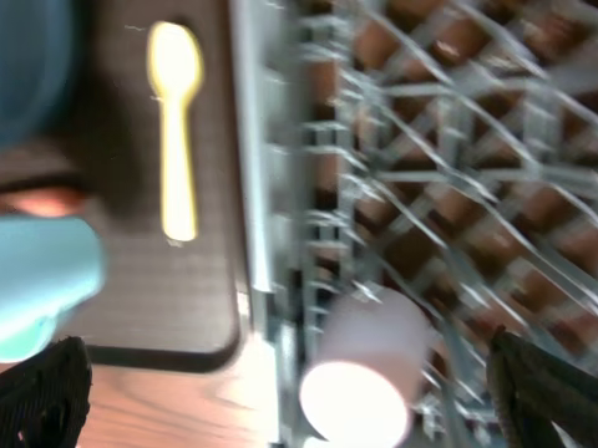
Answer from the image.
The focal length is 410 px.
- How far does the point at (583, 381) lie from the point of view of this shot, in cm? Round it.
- 7 centimetres.
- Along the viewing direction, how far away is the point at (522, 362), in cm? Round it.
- 9 centimetres.
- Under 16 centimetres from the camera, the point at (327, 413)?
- No.
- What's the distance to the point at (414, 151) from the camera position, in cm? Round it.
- 27 centimetres.
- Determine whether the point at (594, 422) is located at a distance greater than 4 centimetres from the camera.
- Yes.
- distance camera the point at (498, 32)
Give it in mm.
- 241 millimetres.
